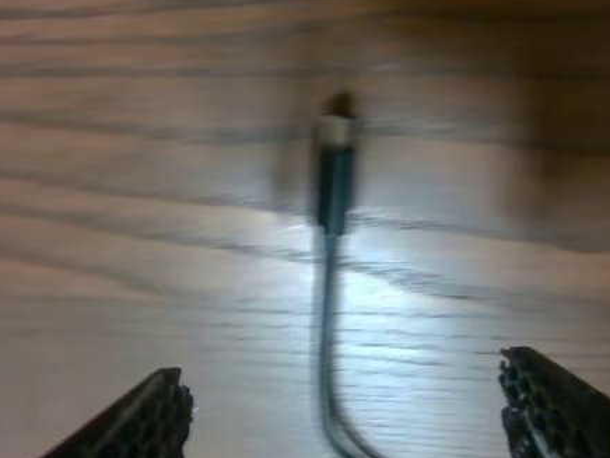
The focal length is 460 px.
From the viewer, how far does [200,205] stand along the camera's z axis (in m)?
0.129

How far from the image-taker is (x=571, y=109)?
9.8cm

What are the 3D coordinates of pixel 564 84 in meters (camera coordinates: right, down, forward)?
(0.057, -0.032, 0.096)

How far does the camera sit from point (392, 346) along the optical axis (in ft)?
0.450

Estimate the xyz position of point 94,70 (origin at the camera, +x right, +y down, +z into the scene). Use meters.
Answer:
(-0.053, -0.040, 0.118)

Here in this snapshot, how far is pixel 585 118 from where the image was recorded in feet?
0.323

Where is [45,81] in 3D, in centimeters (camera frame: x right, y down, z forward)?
(-6.8, -3.9, 12.2)

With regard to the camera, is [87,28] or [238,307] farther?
[238,307]

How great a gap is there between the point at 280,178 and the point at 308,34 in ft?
0.118

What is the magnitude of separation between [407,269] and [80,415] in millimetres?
146

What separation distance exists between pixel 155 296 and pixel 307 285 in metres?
0.050

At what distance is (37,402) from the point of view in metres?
0.186

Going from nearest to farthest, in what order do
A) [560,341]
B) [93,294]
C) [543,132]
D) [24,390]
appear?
[543,132], [560,341], [93,294], [24,390]

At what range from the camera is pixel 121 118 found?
12.2 centimetres

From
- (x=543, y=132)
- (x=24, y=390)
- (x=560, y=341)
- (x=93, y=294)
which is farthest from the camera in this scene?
(x=24, y=390)

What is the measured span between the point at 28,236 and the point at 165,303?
0.048m

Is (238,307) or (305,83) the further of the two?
(238,307)

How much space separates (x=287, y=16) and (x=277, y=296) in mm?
77

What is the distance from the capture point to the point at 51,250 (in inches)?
5.82

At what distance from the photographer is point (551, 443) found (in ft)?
0.261

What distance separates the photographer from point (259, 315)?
0.142 metres

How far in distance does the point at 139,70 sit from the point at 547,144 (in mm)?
101

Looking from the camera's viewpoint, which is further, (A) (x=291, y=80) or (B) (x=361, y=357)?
(B) (x=361, y=357)
